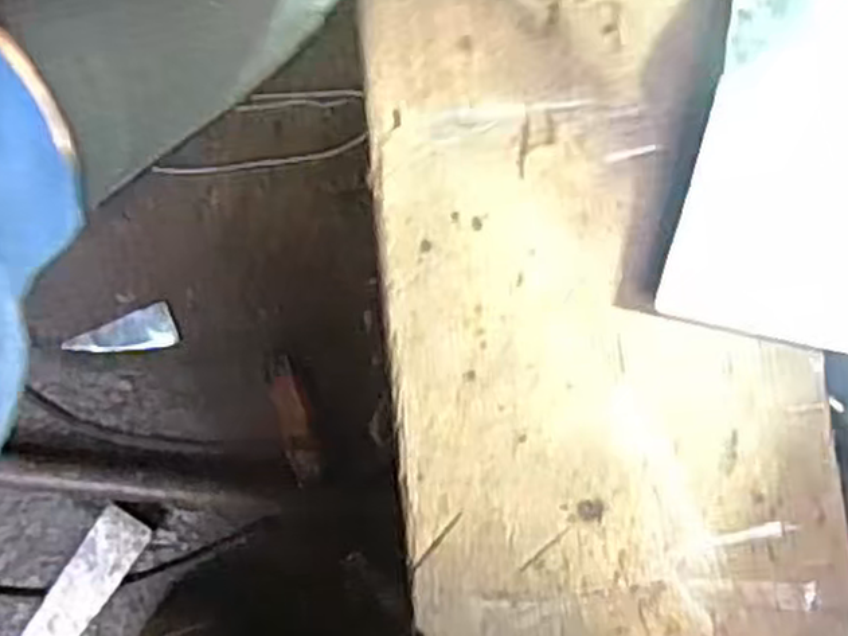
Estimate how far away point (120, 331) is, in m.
0.632
